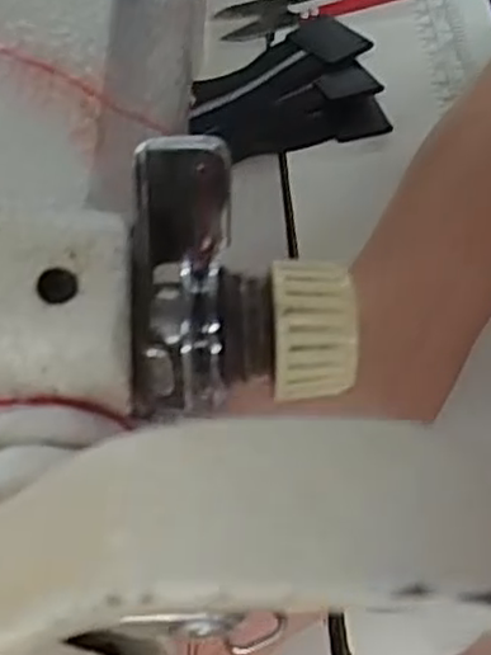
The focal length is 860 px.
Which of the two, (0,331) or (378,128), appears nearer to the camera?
(0,331)

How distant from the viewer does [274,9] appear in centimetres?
40.9

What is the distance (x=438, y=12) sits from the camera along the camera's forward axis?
0.417m

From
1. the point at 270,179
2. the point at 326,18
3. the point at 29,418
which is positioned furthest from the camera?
the point at 326,18

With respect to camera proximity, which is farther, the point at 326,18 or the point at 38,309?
the point at 326,18

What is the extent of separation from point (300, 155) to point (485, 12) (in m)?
0.136

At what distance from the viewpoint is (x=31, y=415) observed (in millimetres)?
76

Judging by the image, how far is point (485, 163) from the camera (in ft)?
0.994

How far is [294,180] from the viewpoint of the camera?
372 mm

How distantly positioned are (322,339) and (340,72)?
0.317m

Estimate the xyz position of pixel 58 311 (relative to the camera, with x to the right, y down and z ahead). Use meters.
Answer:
(-0.017, -0.001, 0.079)

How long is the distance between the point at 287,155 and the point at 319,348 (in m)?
0.291

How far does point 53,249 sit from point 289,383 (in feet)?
0.088

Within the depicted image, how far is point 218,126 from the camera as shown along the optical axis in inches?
14.63

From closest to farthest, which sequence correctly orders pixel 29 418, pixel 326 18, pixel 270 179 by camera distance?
pixel 29 418 < pixel 270 179 < pixel 326 18

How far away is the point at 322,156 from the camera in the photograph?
0.371 m

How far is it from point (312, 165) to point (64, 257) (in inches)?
11.85

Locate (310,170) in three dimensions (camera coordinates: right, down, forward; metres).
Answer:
(0.028, -0.069, 0.372)

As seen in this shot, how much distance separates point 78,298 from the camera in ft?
0.260

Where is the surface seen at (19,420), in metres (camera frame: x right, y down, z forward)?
(-0.020, 0.008, 0.075)

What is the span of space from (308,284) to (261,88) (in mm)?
310

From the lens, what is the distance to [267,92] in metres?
0.379

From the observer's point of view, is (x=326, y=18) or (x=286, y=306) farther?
(x=326, y=18)
